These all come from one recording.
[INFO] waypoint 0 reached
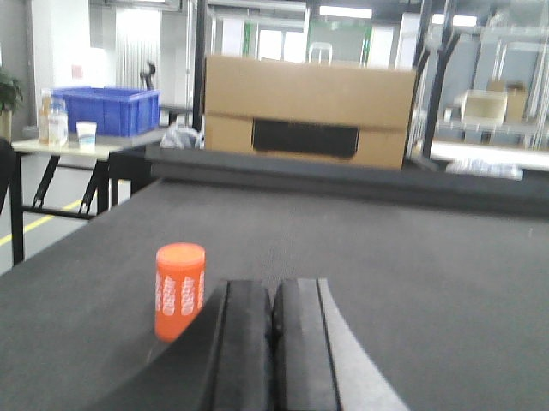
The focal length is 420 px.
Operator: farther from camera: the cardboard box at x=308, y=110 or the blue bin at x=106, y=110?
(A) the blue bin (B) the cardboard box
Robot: A
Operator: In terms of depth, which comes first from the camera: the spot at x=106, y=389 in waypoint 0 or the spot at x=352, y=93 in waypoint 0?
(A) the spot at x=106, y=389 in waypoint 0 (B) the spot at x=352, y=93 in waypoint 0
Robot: A
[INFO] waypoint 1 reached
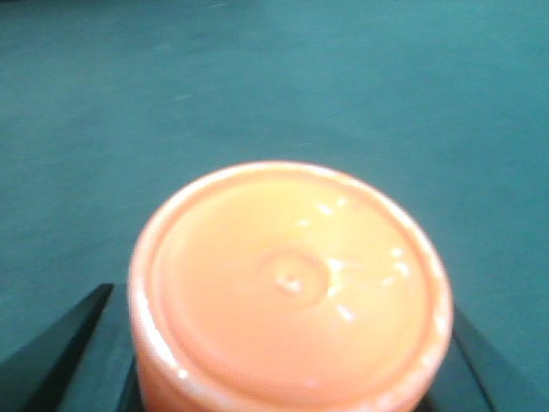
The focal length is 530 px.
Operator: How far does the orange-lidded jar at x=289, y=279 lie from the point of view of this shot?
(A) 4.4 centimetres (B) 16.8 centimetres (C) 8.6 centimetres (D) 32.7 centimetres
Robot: C
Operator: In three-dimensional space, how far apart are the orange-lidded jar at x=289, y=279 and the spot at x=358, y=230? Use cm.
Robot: 1.6 centimetres
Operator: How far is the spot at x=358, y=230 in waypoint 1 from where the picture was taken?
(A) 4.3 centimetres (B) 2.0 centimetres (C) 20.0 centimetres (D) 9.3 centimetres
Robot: D
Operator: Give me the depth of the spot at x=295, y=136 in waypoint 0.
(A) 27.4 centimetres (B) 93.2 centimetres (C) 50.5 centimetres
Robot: B
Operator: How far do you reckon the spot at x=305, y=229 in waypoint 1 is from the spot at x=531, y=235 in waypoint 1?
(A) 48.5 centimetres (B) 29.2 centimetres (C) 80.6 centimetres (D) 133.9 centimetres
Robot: A
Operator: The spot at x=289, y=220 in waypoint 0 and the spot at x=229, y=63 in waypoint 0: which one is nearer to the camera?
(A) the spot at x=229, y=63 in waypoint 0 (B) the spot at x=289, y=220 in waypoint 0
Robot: B
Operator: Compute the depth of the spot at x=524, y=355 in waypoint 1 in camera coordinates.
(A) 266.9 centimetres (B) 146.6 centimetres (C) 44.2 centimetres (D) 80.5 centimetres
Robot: C
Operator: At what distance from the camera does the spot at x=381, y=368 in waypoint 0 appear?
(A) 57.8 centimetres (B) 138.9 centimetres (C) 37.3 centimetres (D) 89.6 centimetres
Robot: C
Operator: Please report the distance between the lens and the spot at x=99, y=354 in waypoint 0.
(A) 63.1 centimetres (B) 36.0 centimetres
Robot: B
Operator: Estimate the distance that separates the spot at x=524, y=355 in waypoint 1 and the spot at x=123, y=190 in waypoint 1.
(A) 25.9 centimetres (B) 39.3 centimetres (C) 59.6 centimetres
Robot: B
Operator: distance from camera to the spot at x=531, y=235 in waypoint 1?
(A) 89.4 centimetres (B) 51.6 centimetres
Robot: B
